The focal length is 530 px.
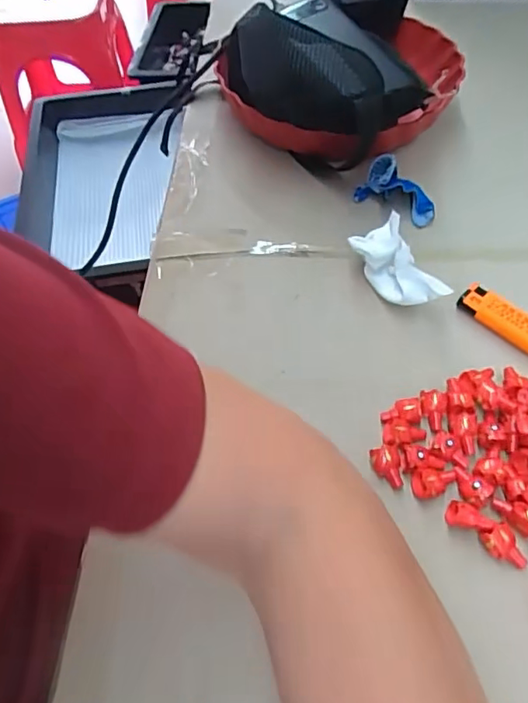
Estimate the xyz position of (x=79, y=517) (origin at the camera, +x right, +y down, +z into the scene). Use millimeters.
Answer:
(-60, 54, 174)

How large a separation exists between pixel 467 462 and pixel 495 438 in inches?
0.87

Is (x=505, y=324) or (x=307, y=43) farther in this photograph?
(x=307, y=43)

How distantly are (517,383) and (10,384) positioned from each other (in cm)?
30.0

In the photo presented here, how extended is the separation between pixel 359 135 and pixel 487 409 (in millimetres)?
253

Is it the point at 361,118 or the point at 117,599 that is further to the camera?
the point at 361,118

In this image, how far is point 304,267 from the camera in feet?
1.391

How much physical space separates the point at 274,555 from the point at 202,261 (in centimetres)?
29.2

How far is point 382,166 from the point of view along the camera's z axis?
45.8cm

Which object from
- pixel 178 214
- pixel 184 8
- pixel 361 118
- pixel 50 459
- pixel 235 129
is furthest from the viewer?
pixel 184 8

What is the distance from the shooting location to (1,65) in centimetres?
141.4

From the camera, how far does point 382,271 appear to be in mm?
402

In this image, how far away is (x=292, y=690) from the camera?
0.180 m

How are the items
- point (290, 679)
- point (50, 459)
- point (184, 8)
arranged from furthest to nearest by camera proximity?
1. point (184, 8)
2. point (290, 679)
3. point (50, 459)

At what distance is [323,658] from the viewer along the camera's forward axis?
18.1 cm

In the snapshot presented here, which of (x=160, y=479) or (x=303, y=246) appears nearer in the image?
(x=160, y=479)

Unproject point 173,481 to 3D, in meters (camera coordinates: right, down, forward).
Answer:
(-0.029, 0.041, 0.170)

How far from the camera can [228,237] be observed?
0.447m

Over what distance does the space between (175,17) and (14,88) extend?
617 millimetres

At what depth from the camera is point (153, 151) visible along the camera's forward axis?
797mm

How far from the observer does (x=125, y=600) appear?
0.294 meters

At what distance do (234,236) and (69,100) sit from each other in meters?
0.622

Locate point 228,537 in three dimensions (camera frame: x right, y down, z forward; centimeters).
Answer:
(-1.3, 6.7, 19.2)
